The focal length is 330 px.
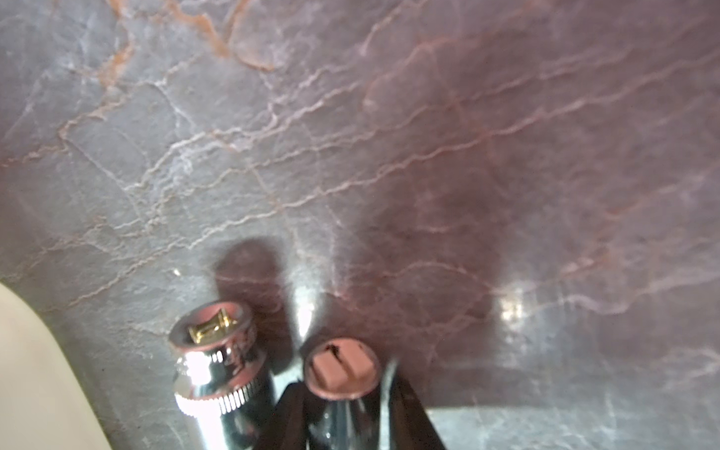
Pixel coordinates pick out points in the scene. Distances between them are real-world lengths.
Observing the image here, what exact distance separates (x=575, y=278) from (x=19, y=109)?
145mm

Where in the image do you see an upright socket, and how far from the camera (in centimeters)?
(344, 416), 8.0 centimeters

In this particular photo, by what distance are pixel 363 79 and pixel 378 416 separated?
0.076m

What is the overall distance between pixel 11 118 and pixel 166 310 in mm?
63

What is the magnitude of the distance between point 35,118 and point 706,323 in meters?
0.170

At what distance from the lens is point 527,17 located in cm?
6.4

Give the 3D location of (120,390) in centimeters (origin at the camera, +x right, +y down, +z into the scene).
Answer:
(-8.4, 5.4, 11.4)

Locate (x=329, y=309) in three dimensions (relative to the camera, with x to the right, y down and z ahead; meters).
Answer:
(-0.009, 0.021, 0.091)

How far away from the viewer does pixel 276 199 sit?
0.082 meters

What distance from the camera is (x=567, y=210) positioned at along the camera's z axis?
75mm

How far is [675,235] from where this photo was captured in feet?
0.244

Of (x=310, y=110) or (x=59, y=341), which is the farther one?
(x=59, y=341)

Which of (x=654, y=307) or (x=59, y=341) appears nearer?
(x=654, y=307)

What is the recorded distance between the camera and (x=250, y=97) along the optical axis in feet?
0.245

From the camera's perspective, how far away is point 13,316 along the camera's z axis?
9.9 cm

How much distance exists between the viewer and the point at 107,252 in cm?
9.4

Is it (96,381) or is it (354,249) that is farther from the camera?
(96,381)

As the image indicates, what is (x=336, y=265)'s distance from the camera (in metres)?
0.086
